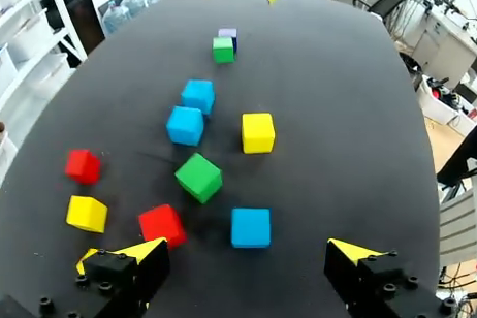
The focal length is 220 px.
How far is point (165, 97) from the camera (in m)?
0.28
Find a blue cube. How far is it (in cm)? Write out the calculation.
Position in the image: (251, 222)
Edge pixels: (231, 228), (269, 228)
Apparent size = 269 - 231 = 38 px
True size ≈ 3.1 cm
Distance = focal length · true size / apparent size = 220 · 3.1 / 38 = 17.9 cm
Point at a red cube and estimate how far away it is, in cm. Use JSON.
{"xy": [159, 222], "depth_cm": 16.8}
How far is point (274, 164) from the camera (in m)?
0.23
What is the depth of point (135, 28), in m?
0.39
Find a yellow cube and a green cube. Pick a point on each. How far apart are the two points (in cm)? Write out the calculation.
Yellow cube: at (258, 132), depth ≈ 21.4 cm
Green cube: at (198, 176), depth ≈ 19.1 cm
Offset in the image plane ≈ 6.9 cm
Depth offset = 21.4 - 19.1 = 2.3 cm
Distance = √(offset in the image plane² + depth offset²) = √(6.9² + 2.3²) = 7.3 cm
